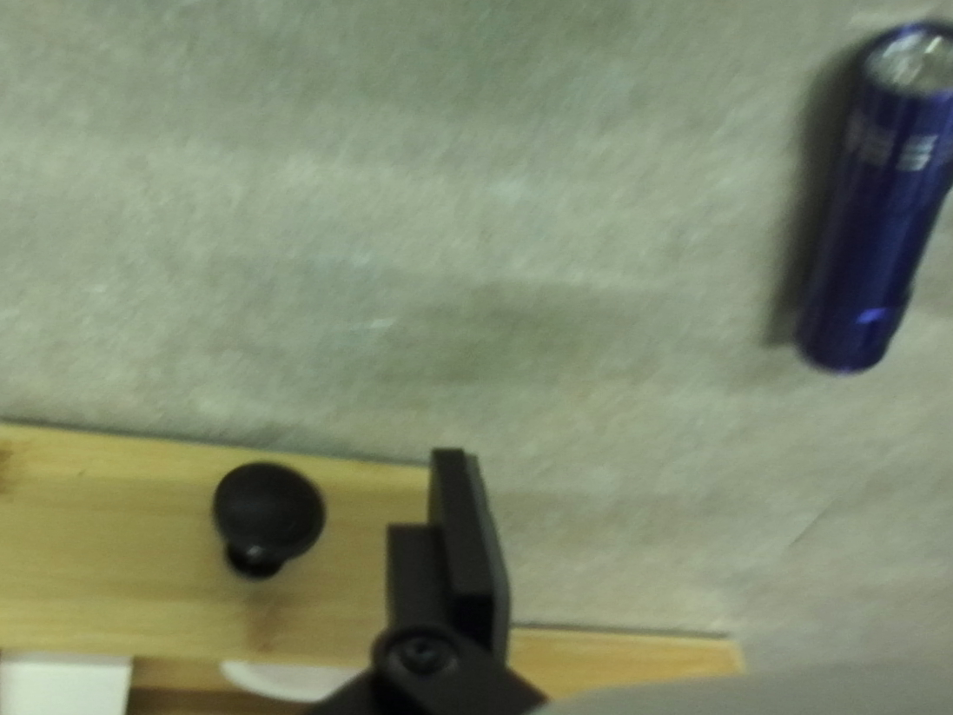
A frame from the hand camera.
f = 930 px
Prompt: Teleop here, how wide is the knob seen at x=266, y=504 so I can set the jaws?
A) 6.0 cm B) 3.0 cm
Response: B

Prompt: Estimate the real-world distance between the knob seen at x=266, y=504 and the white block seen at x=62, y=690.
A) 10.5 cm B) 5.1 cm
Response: A

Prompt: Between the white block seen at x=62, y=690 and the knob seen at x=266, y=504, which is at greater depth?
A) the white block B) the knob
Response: A

